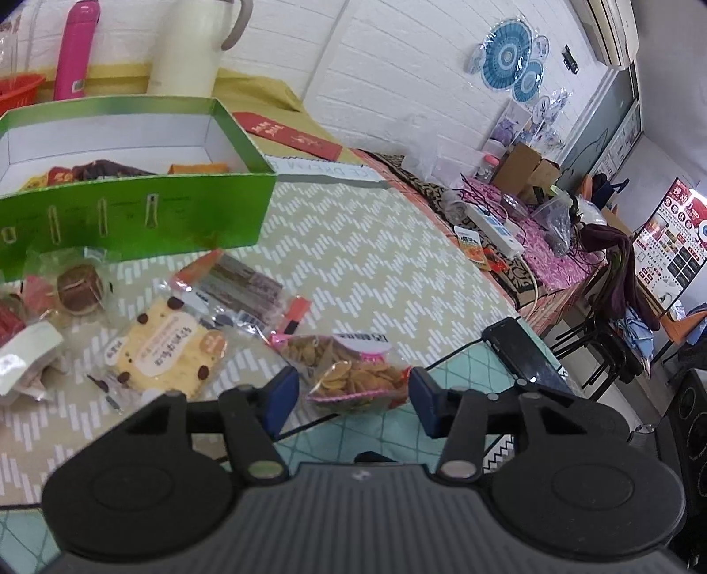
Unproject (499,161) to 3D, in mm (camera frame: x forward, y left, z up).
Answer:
(1352, -629, 613)

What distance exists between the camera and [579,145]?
176.3cm

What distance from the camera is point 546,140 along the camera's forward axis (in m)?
1.484

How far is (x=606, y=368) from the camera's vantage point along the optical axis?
49.95 inches

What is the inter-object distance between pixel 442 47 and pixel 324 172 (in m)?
0.706

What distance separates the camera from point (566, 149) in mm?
1681

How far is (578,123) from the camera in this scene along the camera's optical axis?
155.1cm

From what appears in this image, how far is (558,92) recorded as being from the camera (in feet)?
3.966

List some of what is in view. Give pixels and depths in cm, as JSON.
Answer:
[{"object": "chevron-patterned tablecloth", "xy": [398, 265], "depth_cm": 34.3}, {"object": "open green cardboard box", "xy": [133, 212], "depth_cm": 17.2}]

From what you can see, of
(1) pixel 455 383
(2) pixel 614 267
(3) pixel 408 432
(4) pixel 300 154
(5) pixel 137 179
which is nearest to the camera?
(5) pixel 137 179

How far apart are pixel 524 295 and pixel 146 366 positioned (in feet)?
2.275

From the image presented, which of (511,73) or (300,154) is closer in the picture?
(300,154)

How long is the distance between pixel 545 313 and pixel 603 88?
169.8cm

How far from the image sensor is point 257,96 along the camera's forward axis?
0.591 meters

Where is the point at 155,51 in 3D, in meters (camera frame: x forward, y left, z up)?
(0.402, 0.401, 0.464)

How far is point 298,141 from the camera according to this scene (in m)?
0.487

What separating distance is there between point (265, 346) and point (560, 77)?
1.750 m

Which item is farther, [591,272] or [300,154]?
[591,272]
